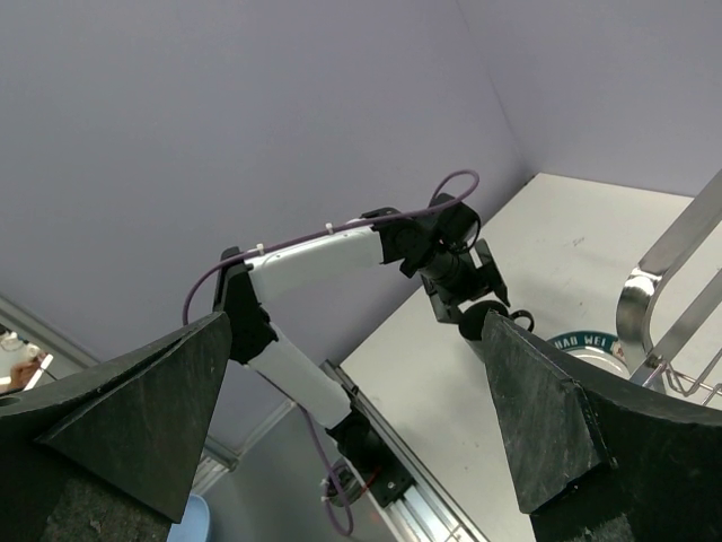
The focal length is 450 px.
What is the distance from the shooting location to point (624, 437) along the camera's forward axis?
0.066 meters

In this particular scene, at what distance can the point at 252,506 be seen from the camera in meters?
0.862

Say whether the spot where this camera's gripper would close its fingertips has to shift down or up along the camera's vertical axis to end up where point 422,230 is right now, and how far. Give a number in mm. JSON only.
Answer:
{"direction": "up", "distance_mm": 71}

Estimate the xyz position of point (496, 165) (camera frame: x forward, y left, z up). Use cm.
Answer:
(112.0, -32.2, 26.1)

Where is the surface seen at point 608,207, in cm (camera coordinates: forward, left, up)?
(92.1, -50.0, 12.8)

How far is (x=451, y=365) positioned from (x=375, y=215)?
36.9 cm

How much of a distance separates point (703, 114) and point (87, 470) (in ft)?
2.969

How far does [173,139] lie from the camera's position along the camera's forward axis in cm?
75.3

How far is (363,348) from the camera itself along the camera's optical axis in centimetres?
102.0

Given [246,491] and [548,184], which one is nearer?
[246,491]

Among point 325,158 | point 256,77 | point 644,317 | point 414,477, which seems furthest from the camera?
point 325,158

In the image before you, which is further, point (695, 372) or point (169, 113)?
point (169, 113)

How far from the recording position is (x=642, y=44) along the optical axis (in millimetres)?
702

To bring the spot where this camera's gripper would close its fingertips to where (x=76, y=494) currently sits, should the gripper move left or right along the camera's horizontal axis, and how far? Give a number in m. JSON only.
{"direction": "left", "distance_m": 0.044}

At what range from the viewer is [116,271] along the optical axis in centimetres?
77.0

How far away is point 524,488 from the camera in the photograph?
0.109 meters

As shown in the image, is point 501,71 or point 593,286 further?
point 501,71

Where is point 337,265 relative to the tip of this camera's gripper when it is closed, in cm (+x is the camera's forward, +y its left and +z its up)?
(44.2, 3.7, 2.2)

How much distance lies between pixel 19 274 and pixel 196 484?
0.567 meters

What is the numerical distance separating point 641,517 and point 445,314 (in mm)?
681

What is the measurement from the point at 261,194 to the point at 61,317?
1.325 ft

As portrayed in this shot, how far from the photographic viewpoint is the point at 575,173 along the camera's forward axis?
40.57 inches

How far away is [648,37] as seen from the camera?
2.255ft

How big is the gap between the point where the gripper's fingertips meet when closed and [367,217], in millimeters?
496

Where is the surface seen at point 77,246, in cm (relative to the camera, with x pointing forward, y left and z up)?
(73.1, 48.7, 3.6)

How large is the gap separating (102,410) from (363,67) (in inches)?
35.65

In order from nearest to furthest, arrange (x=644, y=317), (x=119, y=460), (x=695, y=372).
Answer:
(x=119, y=460) → (x=644, y=317) → (x=695, y=372)
